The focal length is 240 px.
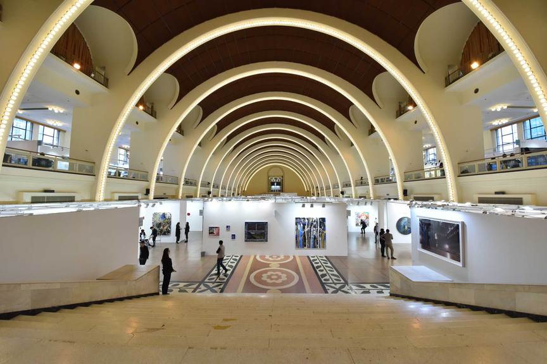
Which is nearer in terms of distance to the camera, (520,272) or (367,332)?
(367,332)

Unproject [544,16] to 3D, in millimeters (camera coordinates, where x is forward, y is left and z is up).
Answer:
(7625, -8656, 5295)

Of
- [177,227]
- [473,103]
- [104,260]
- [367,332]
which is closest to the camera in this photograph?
[367,332]

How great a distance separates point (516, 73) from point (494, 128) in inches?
611

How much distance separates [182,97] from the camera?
18.5 m

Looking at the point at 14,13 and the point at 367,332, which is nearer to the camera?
the point at 367,332

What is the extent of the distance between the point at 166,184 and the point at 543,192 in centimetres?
2280

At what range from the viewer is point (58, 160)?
1092cm

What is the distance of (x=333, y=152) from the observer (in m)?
34.4

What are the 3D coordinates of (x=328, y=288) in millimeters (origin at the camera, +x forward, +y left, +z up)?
(9539, -2191, -4268)

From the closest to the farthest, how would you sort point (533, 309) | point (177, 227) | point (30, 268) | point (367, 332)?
1. point (367, 332)
2. point (533, 309)
3. point (30, 268)
4. point (177, 227)

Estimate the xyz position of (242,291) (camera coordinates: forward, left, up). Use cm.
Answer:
(919, 121, -423)

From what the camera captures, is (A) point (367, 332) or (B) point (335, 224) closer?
(A) point (367, 332)

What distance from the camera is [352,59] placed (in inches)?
662

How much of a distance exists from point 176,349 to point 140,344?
501 mm

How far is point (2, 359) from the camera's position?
2.19 meters

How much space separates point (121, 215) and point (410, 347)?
9399mm

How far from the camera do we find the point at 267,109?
29922 mm

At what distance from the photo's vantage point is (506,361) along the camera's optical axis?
2.19 meters

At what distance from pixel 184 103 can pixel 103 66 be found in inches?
215

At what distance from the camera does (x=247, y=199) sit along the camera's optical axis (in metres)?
15.9

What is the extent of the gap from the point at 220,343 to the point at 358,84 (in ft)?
63.6

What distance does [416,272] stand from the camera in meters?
8.28
